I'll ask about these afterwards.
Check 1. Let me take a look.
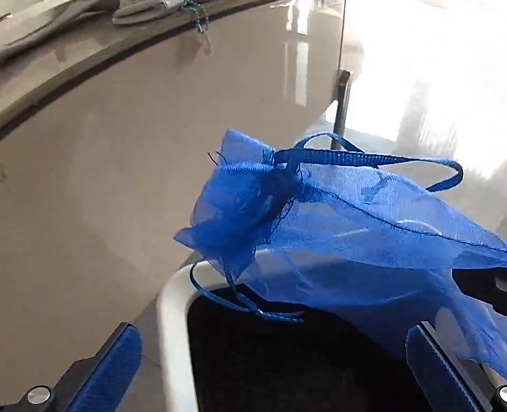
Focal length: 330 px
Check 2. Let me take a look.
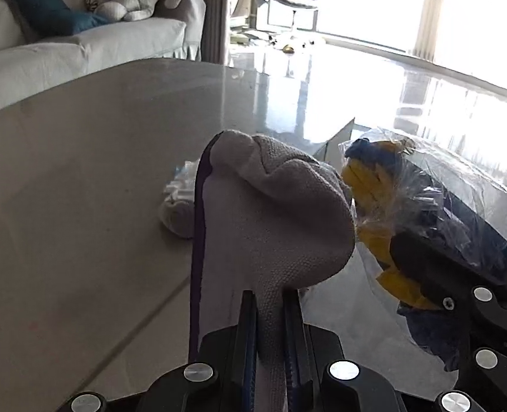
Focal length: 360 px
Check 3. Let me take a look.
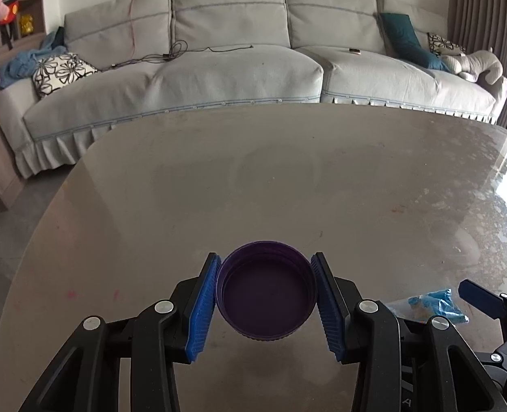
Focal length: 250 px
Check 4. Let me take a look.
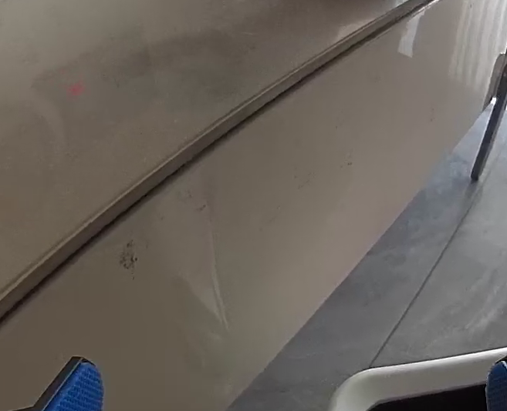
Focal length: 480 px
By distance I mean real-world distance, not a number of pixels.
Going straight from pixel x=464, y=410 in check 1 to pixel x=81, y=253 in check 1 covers 24.9 centimetres.
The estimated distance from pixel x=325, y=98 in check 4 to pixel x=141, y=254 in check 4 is 11.5 centimetres.
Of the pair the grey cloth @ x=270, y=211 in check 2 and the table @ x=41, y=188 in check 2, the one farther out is the table.
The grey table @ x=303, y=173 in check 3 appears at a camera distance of 30.4 centimetres.
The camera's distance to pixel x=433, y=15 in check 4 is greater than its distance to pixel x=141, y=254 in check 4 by 10.3 centimetres.
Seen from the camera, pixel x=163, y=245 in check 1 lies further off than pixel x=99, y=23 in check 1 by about 9.1 centimetres.
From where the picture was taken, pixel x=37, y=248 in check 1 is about 18.6 centimetres away.
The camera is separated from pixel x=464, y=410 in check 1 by 5.7 centimetres.
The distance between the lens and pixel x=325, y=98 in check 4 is 22.4 centimetres.
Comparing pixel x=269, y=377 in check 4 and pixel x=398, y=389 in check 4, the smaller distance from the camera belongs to pixel x=398, y=389 in check 4.
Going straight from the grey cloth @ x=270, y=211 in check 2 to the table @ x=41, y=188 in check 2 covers 39.7 centimetres.
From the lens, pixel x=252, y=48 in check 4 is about 20.9 centimetres away.
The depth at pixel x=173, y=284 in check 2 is 30.0 centimetres.
